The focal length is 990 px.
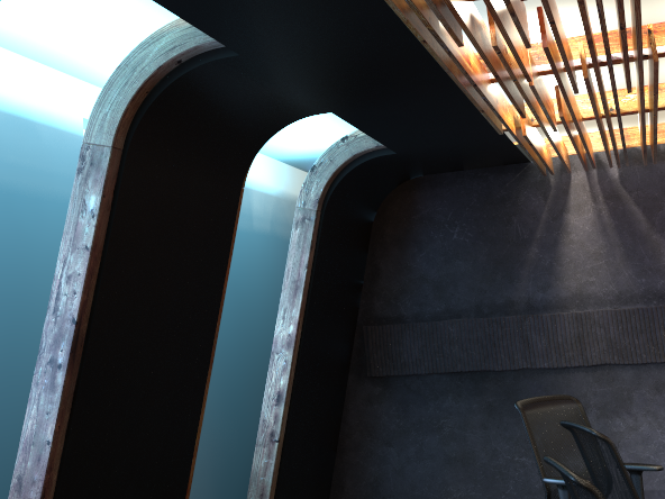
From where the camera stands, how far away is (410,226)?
9408 millimetres

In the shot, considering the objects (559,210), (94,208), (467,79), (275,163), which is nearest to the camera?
(94,208)

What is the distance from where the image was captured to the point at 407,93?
5.87 meters

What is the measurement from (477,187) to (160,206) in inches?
179

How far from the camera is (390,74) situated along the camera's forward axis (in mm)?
5380

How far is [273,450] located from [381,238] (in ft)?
7.93

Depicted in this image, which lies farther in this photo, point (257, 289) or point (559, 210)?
point (257, 289)

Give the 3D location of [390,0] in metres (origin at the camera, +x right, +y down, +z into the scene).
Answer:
(0.23, -0.96, 3.76)

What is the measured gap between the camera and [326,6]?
4.11 metres

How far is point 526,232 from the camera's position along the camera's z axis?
910 cm

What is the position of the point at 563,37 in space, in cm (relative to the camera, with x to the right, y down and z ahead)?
(112, -102, 480)

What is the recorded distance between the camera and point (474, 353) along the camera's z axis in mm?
9163

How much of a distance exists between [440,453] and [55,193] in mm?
4455

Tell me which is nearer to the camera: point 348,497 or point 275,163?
point 348,497

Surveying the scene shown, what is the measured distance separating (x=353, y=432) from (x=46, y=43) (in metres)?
4.97

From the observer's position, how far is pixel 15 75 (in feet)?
19.8

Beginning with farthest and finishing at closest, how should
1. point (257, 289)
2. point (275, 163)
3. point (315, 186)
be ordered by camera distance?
point (275, 163), point (257, 289), point (315, 186)

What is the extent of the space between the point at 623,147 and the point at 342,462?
384 cm

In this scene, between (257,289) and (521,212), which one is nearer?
(521,212)

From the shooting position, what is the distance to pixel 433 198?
936cm

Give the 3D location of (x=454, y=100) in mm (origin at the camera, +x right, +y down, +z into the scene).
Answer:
(760, -921, 6158)

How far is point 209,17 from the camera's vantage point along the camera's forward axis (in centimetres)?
412

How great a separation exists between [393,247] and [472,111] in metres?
3.05
